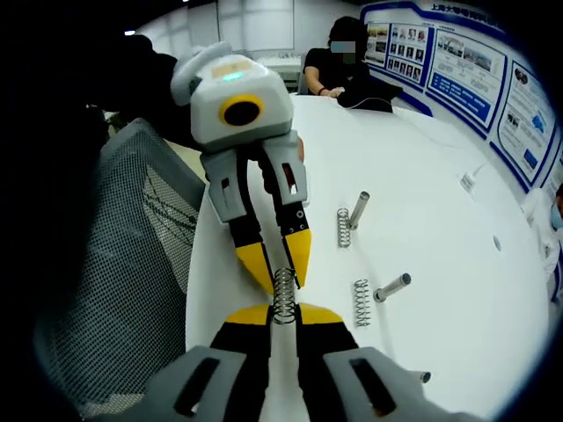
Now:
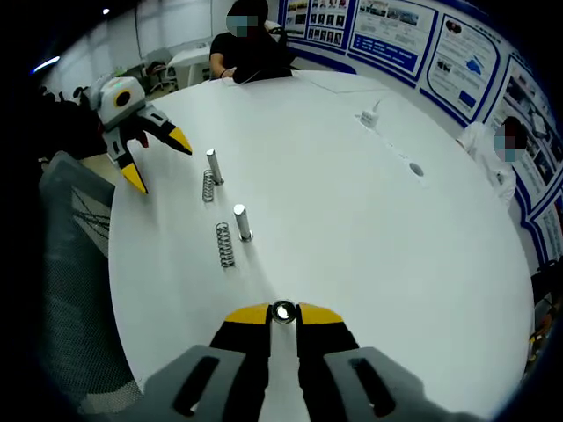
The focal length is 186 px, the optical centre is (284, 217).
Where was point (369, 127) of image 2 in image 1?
[468, 191]
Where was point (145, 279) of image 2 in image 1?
hidden
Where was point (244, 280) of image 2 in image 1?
[371, 341]
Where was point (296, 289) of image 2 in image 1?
[409, 353]
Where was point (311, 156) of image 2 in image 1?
[431, 216]
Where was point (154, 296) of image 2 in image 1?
hidden
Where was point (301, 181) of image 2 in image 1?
[425, 244]
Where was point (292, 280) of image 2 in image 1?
[409, 344]
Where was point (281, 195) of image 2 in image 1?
[410, 257]
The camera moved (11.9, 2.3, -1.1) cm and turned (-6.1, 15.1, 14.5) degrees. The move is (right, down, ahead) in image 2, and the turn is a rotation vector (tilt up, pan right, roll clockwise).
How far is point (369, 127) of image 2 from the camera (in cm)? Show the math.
Same point in image 1: (468, 191)
Lens distortion: too large to triangulate
Depth by eye ≈ 38.4 cm
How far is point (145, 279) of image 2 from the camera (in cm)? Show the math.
Same point in image 1: hidden, so can't triangulate
Depth by eye ≈ 17.6 cm
